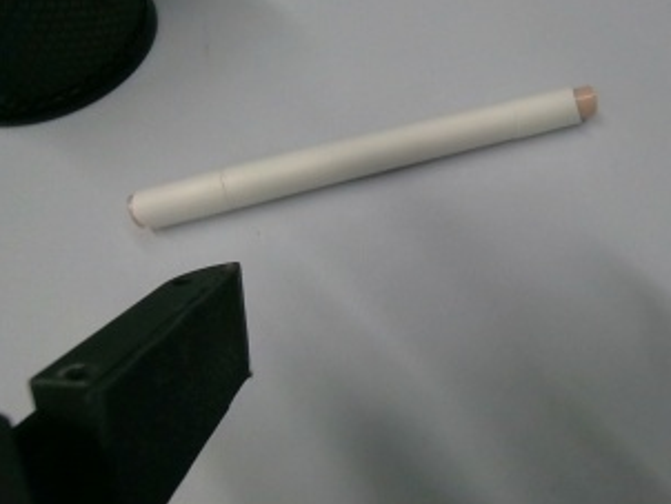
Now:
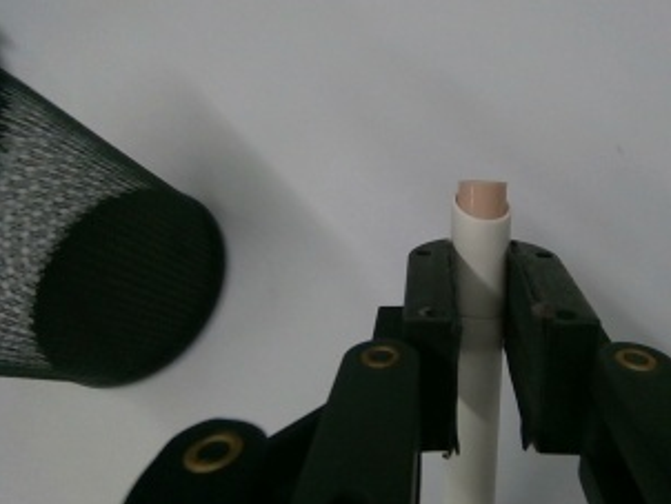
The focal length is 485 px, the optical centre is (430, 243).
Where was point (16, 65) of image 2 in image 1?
out of view
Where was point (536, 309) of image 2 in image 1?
on the gripper
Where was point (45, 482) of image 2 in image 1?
out of view
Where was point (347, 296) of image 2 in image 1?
[292, 59]
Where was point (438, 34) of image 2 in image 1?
out of view
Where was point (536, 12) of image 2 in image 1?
out of view
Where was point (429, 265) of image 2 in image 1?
on the gripper
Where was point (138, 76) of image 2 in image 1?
out of view
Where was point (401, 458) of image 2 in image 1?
on the gripper
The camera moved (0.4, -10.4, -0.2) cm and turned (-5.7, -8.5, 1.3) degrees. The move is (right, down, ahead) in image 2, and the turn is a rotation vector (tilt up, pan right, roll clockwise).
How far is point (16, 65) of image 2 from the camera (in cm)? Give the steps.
In image 1: out of view, so can't triangulate
Depth by eye ≈ 24.8 cm
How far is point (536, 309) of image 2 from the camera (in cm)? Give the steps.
In image 1: it moves with the camera, so can't triangulate
Depth by eye ≈ 7.5 cm
